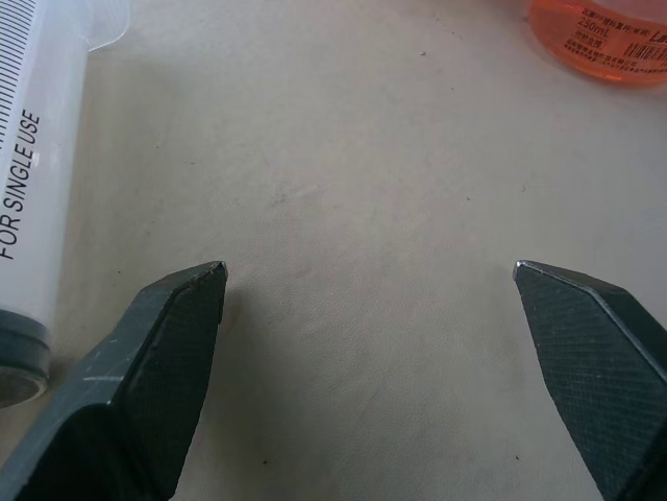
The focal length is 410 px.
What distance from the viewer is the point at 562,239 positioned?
120 mm

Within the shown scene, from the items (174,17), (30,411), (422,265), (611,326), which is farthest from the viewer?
(174,17)

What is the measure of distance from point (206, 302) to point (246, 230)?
0.034 metres

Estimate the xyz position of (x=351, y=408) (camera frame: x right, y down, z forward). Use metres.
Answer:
(0.004, 0.036, 0.094)

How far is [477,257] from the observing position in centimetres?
11.5

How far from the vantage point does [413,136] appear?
0.136m

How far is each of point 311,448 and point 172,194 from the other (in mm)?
77

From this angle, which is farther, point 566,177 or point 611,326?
point 566,177

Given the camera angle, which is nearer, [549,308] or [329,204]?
[549,308]

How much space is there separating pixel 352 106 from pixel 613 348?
0.105 metres

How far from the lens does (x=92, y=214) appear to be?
4.32 inches

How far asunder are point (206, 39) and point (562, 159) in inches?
5.15

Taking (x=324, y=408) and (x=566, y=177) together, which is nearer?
(x=324, y=408)

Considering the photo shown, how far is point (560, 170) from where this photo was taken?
5.29 inches

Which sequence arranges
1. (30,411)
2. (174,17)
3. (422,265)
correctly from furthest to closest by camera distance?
(174,17), (422,265), (30,411)

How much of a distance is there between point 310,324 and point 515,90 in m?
0.116

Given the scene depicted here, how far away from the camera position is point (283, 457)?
8.8cm

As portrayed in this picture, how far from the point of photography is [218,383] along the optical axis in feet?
0.313

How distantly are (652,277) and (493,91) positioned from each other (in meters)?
0.081

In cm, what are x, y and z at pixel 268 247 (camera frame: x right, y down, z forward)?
(-1.8, -0.1, 11.2)

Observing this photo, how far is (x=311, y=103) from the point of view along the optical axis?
0.453 ft

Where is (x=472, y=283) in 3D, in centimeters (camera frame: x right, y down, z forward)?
(3.8, 0.9, 11.1)

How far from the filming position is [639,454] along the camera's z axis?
6.2cm
